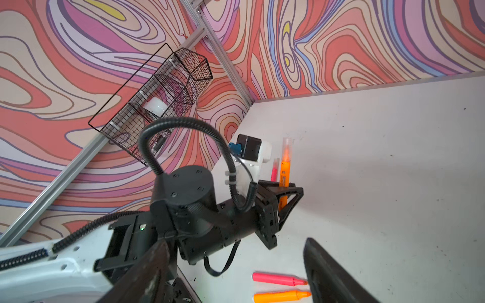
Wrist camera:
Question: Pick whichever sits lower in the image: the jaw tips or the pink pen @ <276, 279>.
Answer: the pink pen @ <276, 279>

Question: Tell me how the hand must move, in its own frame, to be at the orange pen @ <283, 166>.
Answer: right 8.8 cm, down 6.1 cm, forward 17.7 cm

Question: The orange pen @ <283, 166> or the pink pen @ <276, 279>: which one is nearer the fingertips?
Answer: orange pen

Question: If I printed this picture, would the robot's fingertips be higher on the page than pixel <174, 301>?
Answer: yes

